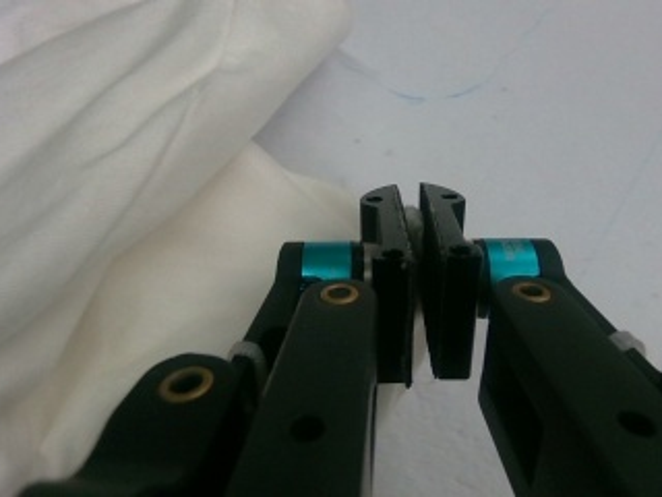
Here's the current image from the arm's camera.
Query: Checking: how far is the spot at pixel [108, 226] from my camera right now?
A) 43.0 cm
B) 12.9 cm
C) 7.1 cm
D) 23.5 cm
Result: B
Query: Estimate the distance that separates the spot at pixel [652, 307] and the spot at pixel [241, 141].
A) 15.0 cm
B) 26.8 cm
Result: A
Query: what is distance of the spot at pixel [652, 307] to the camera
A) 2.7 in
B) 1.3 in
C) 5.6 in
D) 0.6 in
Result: C
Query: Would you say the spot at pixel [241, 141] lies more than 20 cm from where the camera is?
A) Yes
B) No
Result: B
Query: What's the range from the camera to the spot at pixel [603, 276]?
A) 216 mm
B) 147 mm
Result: B
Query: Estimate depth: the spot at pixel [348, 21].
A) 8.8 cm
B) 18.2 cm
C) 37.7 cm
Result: B
